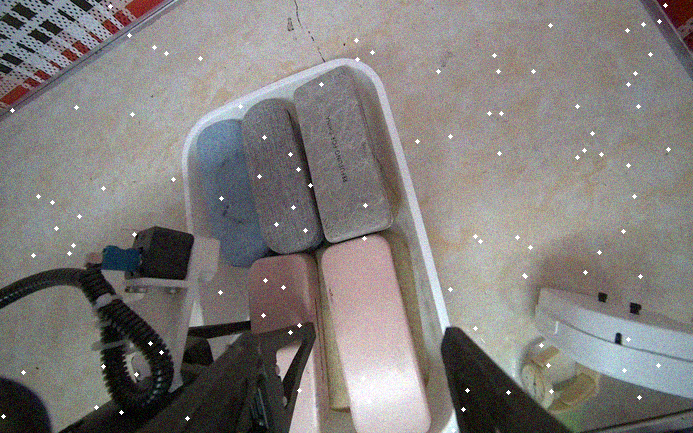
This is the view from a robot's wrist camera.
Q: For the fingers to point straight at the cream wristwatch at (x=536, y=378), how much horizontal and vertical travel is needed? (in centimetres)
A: Right: 18.1 cm and down: 14.8 cm
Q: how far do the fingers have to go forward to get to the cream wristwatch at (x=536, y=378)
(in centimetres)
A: 8.1 cm
